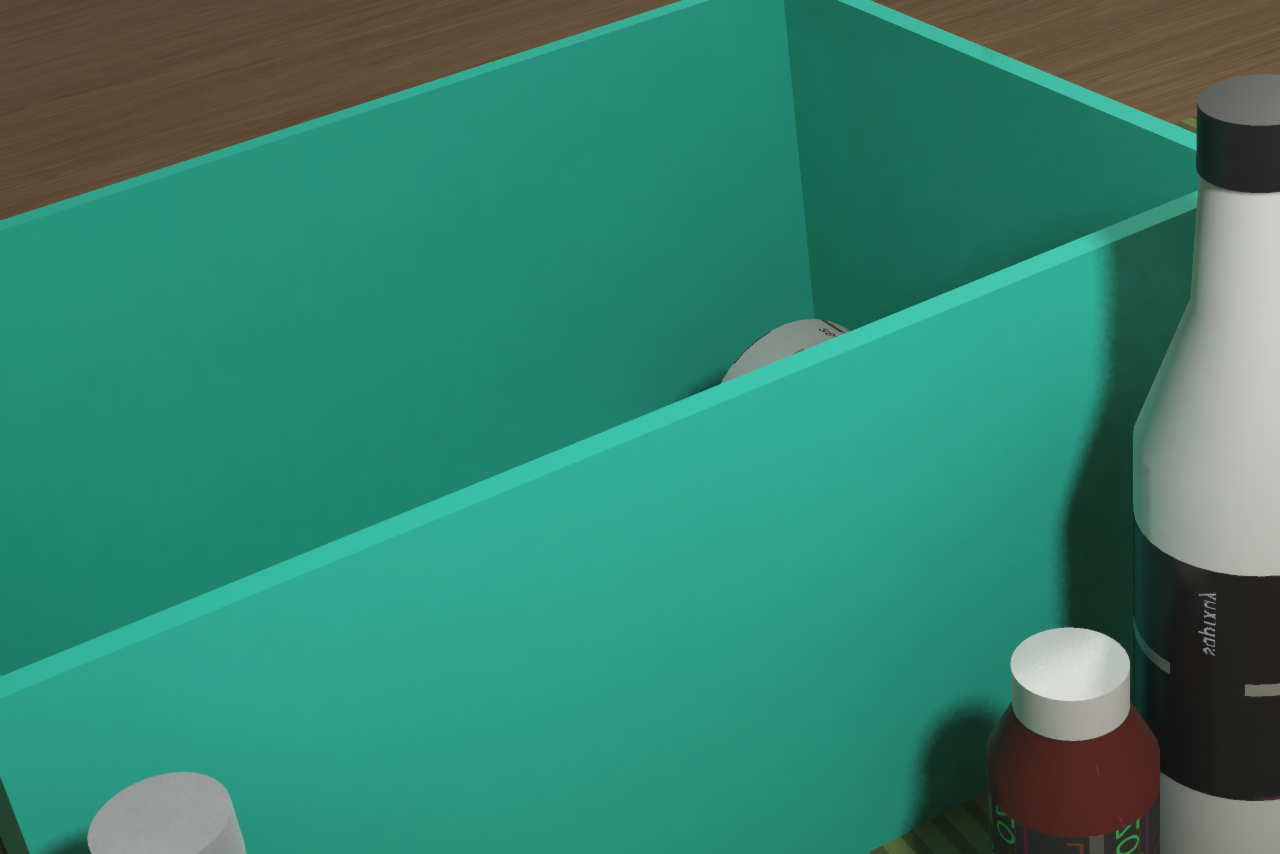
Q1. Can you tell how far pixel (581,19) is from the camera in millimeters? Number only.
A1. 3730

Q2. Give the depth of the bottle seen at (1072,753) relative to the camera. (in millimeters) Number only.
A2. 518

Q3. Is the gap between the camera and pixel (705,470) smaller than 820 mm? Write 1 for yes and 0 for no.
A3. 1

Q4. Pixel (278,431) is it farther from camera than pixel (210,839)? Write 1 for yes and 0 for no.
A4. 1

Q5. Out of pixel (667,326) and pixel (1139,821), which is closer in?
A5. pixel (1139,821)

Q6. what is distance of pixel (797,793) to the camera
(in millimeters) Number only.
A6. 584

